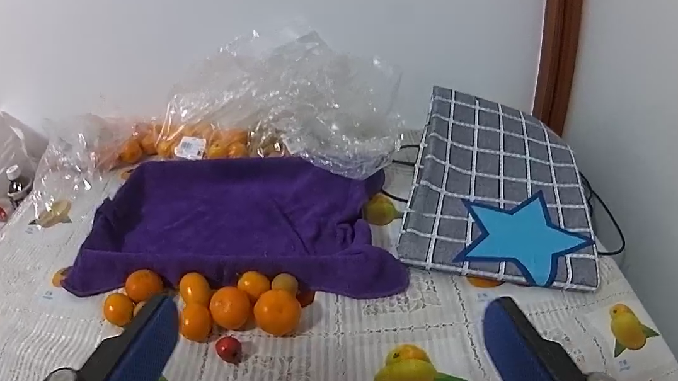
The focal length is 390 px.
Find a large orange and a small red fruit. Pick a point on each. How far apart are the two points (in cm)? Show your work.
Large orange: pixel (276, 312), depth ≈ 33.2 cm
Small red fruit: pixel (227, 349), depth ≈ 31.1 cm
Difference across the image ≈ 5.2 cm
Depth difference = 33.2 - 31.1 = 2.1 cm
Total distance = √(difference across the image² + depth difference²) = √(5.2² + 2.1²) = 5.6 cm
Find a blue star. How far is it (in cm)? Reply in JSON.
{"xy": [521, 235], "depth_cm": 41.7}
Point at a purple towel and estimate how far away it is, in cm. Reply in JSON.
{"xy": [220, 220], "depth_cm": 48.4}
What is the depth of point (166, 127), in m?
0.636
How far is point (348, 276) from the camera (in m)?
0.378
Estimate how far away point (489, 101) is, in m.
0.585
